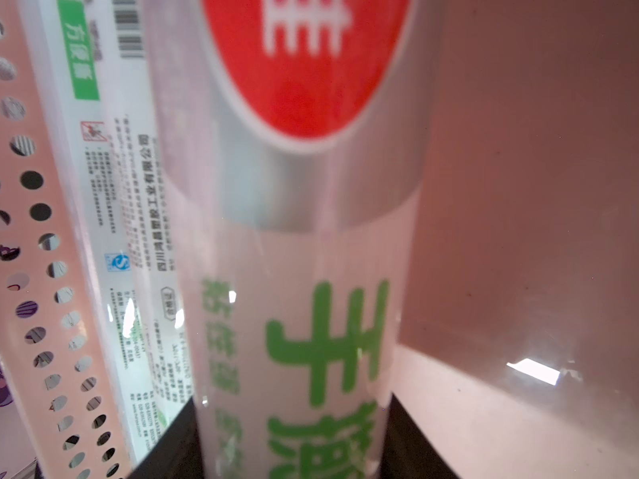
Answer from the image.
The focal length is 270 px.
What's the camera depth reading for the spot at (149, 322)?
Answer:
About 103 millimeters
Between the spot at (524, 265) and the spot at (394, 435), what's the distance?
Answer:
About 60 millimeters
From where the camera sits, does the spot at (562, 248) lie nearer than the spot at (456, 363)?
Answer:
Yes
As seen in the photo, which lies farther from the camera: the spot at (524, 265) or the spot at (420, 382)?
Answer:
The spot at (420, 382)
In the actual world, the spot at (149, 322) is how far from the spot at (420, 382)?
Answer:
About 112 millimeters
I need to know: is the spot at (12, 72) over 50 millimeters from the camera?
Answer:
Yes
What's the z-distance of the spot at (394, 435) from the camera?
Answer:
About 77 millimeters
